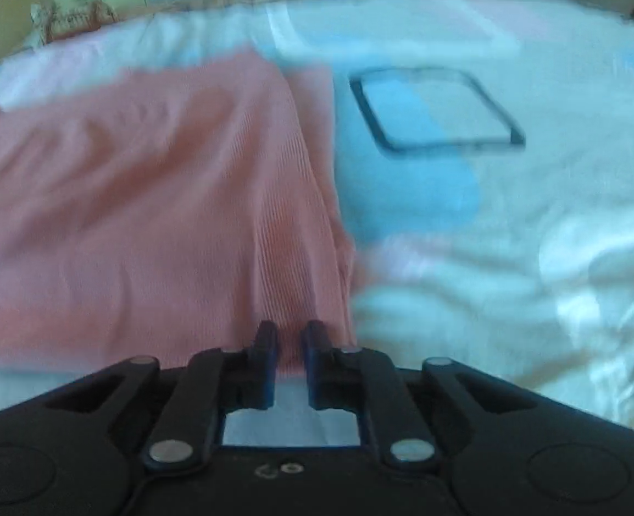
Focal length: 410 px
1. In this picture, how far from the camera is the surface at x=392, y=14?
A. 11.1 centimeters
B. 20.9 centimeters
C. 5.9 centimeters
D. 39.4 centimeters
D. 39.4 centimeters
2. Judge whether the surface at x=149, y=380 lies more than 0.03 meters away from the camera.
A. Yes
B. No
A. Yes
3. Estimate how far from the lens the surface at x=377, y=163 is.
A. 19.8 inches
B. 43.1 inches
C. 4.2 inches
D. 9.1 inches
D. 9.1 inches
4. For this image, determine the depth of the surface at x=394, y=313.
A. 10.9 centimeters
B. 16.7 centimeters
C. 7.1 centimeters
B. 16.7 centimeters
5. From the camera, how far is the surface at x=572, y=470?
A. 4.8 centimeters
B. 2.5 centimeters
A. 4.8 centimeters
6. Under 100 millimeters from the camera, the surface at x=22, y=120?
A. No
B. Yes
A. No
